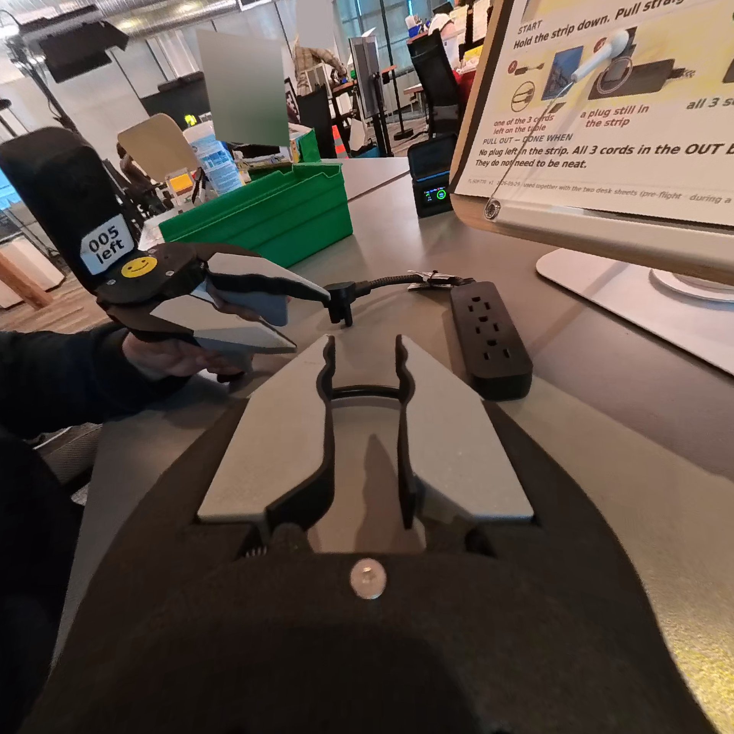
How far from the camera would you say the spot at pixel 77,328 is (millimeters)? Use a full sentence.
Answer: The depth of the spot at pixel 77,328 is 3001 mm.
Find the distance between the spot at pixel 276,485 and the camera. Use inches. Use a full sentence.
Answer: Measured from the camera, the spot at pixel 276,485 is 2.7 in away.
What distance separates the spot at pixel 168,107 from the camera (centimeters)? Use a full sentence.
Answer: Looking through the camera, the spot at pixel 168,107 is about 487.6 cm away.
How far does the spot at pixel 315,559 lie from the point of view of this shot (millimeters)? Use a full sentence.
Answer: The range from the camera to the spot at pixel 315,559 is 52 mm.
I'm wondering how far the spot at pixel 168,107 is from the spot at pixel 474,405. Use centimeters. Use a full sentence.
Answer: A straight line from the spot at pixel 474,405 to the spot at pixel 168,107 would be 707.0 cm long.
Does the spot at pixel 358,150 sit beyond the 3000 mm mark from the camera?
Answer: Yes
